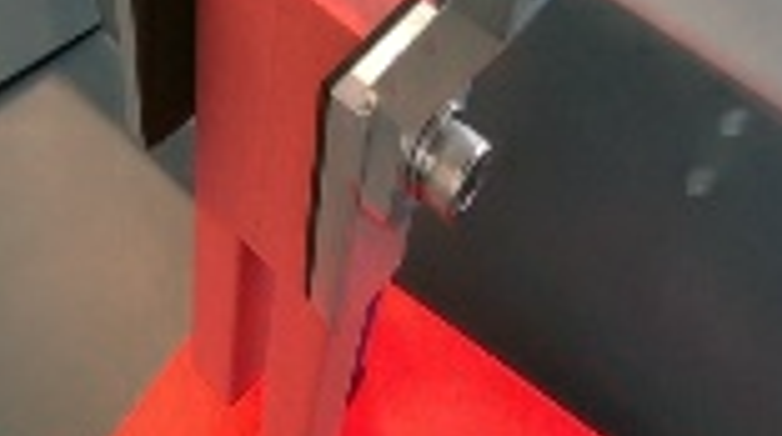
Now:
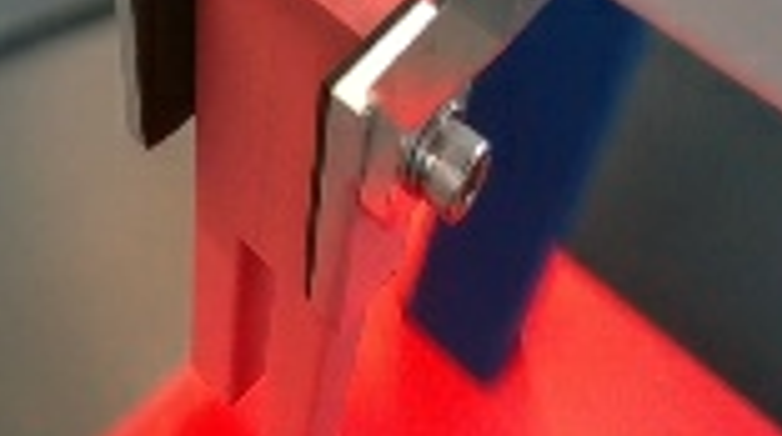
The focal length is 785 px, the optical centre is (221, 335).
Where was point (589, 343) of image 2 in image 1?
[416, 357]
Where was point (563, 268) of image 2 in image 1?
[396, 295]
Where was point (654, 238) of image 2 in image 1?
[470, 249]
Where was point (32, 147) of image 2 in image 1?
out of view
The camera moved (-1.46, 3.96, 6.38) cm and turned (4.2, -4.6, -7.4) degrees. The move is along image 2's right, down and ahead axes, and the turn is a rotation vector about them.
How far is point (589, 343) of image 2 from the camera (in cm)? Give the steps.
Match in image 1: (416, 357)
Lens distortion: small
With the camera's turn undone = (416, 357) rotated by (-4.2, 4.6, 7.4) degrees = (477, 446)
Shift in x = 477 - 589 = -112 px
Pixels from centre = 477 - 221 = 256 px
Depth = (focal length * move right - pixels from centre * move ahead) / shift = (785 * (-1.46) - 256 * 6.38) / (-112) = (-1146.1 - 1633.28) / (-112) = -2779.38 / (-112) = 24.8 cm
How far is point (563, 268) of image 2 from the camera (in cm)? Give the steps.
Match in image 1: (396, 295)
Lens distortion: small, but non-square pixels can throw off triangulation
Depth by eye ~ 26.3 cm
